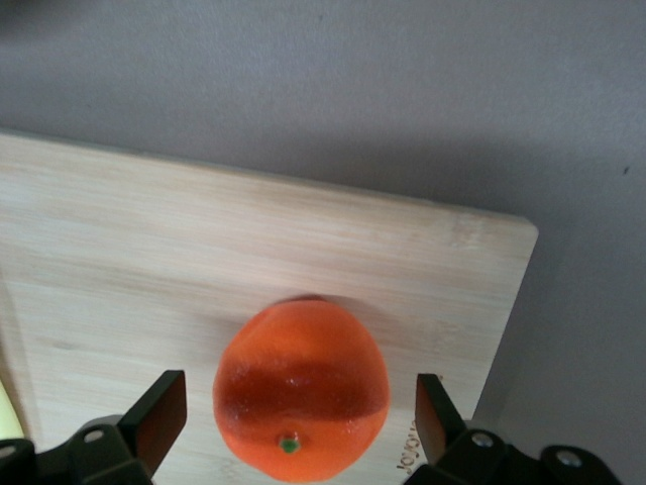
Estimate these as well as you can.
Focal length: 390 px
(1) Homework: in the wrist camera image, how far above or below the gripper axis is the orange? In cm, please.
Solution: Move 1.1 cm up.
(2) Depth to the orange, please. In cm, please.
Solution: I'd say 14.5 cm.
